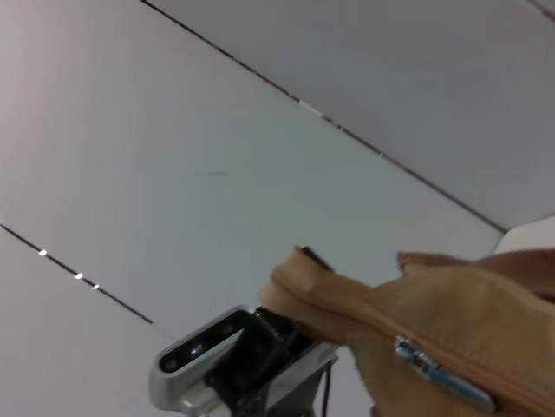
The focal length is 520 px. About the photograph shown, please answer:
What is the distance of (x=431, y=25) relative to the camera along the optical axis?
55.5cm

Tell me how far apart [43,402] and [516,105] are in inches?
28.12

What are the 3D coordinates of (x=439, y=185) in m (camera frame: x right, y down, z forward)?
(0.242, -0.038, 0.818)

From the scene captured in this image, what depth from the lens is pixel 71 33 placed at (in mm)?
830

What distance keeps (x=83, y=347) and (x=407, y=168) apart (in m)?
0.55

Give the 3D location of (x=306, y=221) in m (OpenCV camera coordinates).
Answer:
(0.036, 0.019, 0.820)

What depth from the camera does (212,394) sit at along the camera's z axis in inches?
15.65

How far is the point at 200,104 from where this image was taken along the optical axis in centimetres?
83.4

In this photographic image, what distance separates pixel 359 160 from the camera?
2.780 feet

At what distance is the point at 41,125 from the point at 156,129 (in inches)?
6.65

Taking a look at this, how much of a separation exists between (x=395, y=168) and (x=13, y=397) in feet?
2.14

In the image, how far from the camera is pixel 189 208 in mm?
802

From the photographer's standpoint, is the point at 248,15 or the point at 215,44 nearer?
the point at 248,15

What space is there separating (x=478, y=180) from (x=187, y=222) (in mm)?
429

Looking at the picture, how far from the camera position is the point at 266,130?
2.751 feet

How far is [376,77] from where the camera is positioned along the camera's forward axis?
0.68 m

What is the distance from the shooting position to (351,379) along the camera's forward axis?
78.4 centimetres

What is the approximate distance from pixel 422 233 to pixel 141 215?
43.8 centimetres

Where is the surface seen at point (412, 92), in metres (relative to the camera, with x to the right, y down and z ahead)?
(0.163, -0.148, 0.668)
